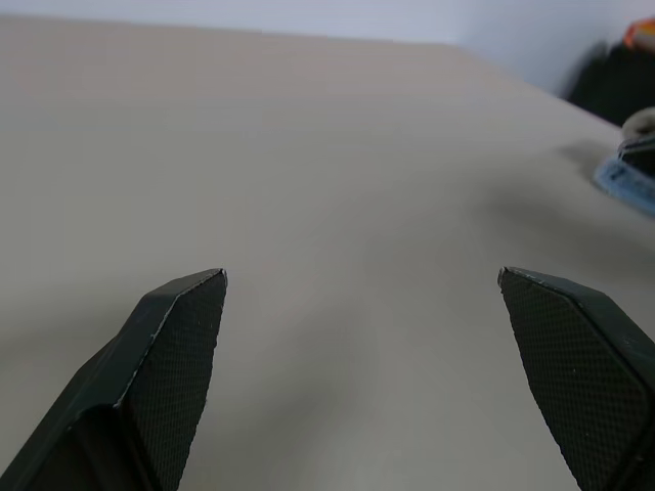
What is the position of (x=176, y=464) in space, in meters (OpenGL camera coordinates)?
(-0.027, -0.039, -0.070)

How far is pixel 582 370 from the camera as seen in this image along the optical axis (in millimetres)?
70

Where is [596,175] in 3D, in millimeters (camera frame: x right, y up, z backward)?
(284, 76, -422)

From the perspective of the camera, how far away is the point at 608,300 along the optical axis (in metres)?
0.074

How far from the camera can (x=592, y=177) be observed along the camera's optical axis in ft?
1.404

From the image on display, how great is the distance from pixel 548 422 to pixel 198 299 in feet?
0.250

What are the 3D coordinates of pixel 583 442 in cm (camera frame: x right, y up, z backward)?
(4.5, -3.4, -6.9)

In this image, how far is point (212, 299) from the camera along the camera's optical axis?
0.307ft

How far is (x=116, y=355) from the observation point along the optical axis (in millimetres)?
62

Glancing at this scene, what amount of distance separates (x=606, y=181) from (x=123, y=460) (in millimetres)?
475

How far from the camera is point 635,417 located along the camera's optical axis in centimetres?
5.8

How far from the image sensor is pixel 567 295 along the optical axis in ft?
0.248

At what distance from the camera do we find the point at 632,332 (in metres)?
0.066

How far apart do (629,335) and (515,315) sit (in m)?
0.031

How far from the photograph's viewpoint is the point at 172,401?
69 mm

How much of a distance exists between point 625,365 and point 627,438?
0.011 metres

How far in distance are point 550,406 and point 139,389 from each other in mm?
77
